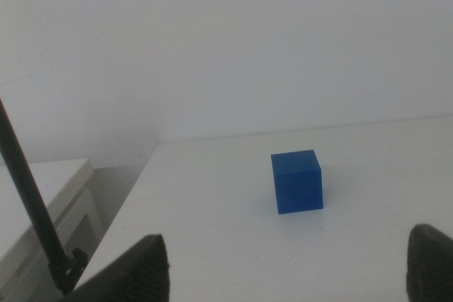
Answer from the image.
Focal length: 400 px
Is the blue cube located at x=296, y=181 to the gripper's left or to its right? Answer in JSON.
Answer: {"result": "right"}
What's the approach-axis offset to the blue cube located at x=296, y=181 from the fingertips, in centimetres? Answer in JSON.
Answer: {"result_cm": 28.1}
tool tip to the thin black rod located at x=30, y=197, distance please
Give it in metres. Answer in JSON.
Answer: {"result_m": 0.386}
